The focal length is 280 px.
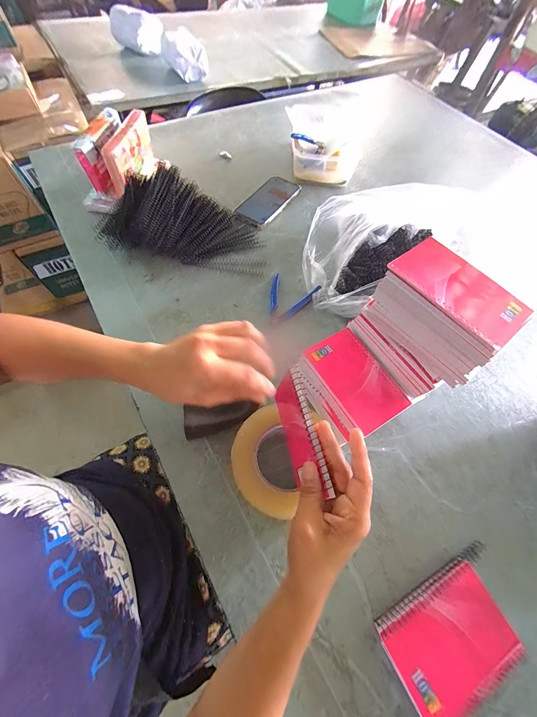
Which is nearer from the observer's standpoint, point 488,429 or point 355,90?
point 488,429

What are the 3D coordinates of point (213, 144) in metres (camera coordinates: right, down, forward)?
(-0.144, -0.561, 0.732)

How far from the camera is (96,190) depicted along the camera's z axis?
56.5cm

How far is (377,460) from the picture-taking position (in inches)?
15.06

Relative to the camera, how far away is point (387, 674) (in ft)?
0.95

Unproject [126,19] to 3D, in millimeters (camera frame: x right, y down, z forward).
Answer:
(-666, -1589, 1311)

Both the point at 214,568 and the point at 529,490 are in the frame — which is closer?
the point at 214,568

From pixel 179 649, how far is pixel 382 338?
19.31 inches

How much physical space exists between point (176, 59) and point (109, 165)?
1005 mm

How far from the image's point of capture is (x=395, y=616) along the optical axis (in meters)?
0.29

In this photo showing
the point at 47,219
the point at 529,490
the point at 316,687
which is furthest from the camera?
the point at 47,219

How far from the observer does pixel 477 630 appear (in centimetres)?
29.0

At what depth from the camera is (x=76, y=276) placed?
52.95 inches

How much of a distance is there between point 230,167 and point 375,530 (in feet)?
2.70

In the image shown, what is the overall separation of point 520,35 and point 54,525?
262.8cm

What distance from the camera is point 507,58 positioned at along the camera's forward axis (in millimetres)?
1508

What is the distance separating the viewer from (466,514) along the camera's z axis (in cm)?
35.7

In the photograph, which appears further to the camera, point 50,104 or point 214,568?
point 50,104

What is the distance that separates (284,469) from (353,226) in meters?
0.46

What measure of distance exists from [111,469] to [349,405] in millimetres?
418

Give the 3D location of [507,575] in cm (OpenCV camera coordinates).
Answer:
(28.2, 25.5, 32.9)

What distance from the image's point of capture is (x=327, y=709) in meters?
0.28

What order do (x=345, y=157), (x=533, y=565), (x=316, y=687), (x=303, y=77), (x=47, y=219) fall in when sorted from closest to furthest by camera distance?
(x=316, y=687)
(x=533, y=565)
(x=345, y=157)
(x=47, y=219)
(x=303, y=77)
